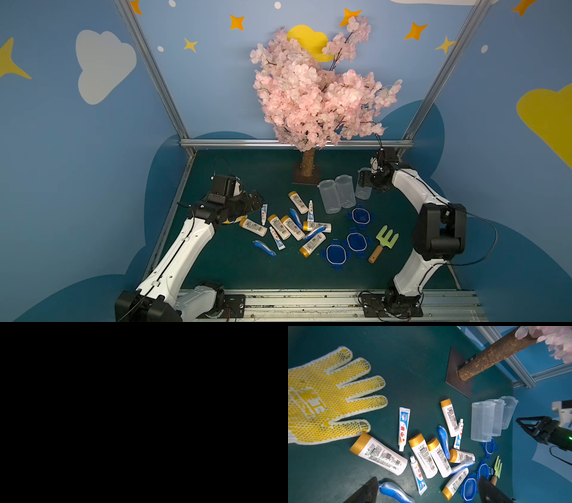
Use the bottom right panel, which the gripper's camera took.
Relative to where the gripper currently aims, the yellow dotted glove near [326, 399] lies 18.9 cm to the left and 4.1 cm up.
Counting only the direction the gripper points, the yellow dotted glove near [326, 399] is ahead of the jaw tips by 12.3 cm.
